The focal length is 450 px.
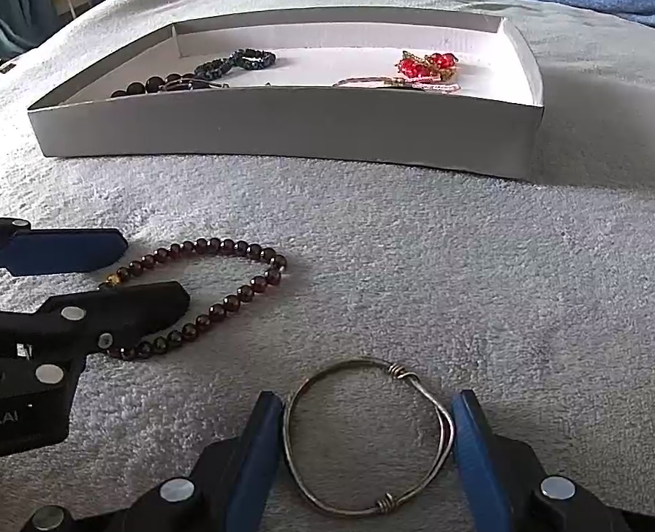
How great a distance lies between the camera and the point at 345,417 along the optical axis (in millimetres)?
115

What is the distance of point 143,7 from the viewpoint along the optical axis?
58.7cm

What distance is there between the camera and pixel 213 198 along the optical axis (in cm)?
19.2

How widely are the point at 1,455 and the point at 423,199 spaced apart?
17.0 cm

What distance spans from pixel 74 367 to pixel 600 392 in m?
0.146

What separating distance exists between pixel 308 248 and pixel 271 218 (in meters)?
0.024

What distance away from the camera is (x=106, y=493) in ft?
0.329

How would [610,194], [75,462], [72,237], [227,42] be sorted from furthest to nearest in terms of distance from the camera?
[227,42] → [610,194] → [72,237] → [75,462]

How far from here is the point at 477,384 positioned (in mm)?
118

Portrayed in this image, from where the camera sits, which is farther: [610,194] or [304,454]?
[610,194]

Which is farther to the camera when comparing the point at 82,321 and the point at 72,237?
the point at 72,237

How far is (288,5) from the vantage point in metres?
0.499

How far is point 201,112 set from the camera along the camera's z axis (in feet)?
0.661

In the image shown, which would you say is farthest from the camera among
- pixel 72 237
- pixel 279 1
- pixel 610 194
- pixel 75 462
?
pixel 279 1

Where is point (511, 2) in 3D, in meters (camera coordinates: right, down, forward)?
(0.263, -0.400, 0.549)

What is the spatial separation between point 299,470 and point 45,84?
48.9cm

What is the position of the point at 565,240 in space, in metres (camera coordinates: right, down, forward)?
(0.092, -0.011, 0.158)

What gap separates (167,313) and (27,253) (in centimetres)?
6.9

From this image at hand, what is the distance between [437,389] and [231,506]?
0.068 metres

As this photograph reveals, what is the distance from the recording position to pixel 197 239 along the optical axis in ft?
0.569

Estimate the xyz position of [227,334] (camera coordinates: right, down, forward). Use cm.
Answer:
(-3.2, 2.1, 13.9)

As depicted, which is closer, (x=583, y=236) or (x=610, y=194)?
(x=583, y=236)

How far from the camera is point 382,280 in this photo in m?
0.150
